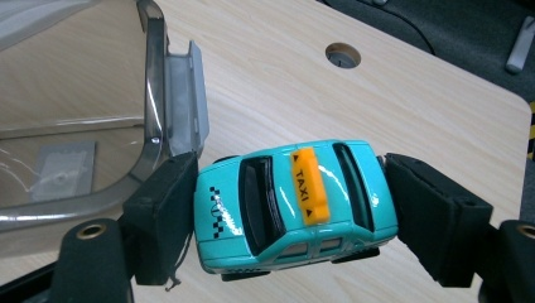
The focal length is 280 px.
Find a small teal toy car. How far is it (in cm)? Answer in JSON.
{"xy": [294, 210], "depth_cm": 7.2}
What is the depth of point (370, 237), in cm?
7.5
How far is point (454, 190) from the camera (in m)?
0.068
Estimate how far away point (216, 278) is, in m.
0.231
